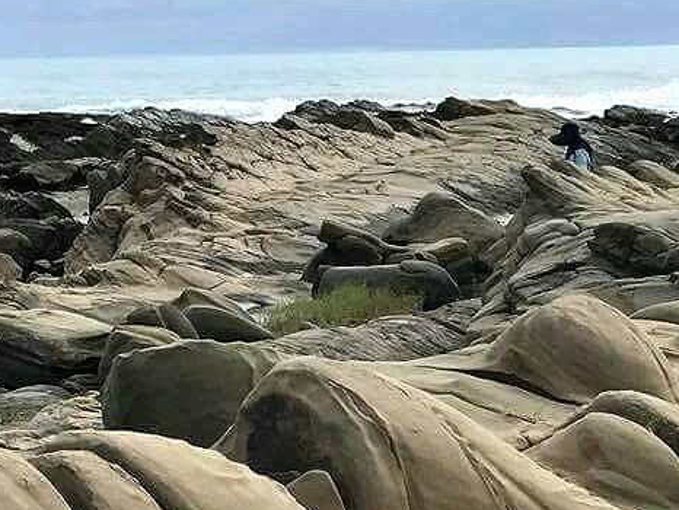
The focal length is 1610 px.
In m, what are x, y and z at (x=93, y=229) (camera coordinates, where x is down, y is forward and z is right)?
(-0.39, 24.47, -3.74)

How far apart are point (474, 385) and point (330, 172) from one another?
22288 millimetres

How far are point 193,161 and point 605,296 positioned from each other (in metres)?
14.6

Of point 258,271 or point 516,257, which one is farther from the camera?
point 258,271

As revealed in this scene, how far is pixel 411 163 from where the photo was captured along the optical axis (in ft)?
105

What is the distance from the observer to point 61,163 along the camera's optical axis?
4245 centimetres

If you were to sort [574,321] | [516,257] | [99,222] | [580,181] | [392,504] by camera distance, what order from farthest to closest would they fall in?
[99,222], [580,181], [516,257], [574,321], [392,504]

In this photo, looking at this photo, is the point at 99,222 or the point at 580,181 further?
the point at 99,222

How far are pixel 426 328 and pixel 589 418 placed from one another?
24.3ft

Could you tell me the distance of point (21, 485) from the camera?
5.21m

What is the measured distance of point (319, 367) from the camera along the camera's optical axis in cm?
659

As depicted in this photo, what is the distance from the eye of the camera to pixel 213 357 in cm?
942

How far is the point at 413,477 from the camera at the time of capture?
6.42m

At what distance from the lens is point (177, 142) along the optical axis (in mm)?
28059

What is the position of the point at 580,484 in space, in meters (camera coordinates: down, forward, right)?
(1.02, 7.12, 1.07)

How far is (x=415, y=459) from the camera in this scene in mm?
6445

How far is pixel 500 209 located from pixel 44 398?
16.5 metres

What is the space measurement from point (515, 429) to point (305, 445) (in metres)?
1.93

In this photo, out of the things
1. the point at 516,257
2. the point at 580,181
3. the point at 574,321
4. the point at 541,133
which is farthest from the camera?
the point at 541,133

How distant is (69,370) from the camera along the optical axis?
1517cm

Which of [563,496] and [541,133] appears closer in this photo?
[563,496]

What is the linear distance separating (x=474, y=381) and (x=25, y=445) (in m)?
3.53

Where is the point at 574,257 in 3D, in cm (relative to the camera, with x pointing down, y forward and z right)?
(2, 1470, 215)
